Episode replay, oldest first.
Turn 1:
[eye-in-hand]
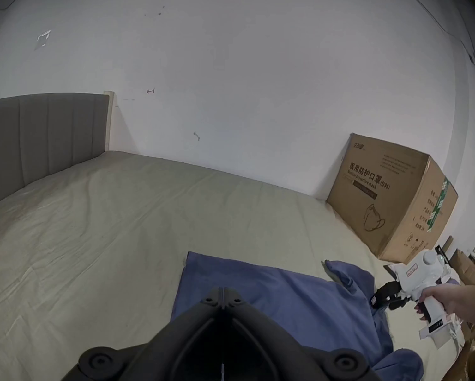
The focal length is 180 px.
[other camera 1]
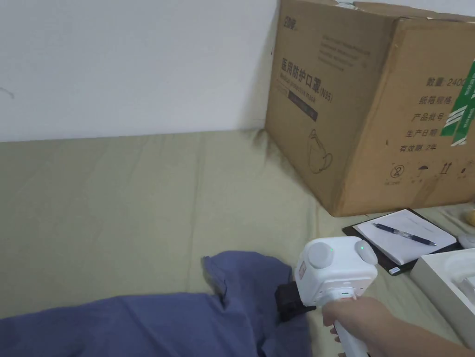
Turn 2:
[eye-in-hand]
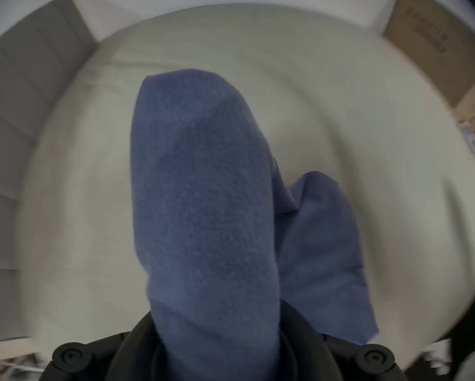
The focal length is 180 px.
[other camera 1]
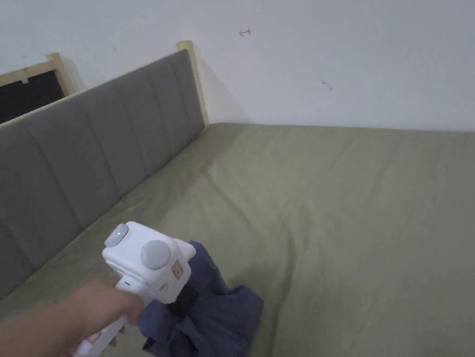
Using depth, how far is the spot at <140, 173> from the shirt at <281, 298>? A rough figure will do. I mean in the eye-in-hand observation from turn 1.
About 28 inches
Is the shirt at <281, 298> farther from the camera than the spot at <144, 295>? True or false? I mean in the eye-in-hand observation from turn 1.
True
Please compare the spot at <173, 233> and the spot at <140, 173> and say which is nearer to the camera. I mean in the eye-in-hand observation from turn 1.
The spot at <173, 233>
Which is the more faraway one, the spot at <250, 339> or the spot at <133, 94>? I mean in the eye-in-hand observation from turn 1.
The spot at <133, 94>
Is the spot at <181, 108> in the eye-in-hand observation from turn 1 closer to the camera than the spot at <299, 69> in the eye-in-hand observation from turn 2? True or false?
False
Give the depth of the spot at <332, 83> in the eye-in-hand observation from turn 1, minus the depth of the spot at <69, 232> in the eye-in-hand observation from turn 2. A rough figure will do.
28 inches
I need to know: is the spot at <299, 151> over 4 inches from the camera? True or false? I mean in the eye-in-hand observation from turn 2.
True
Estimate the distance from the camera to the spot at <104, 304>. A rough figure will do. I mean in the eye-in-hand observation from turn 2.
About 6 inches
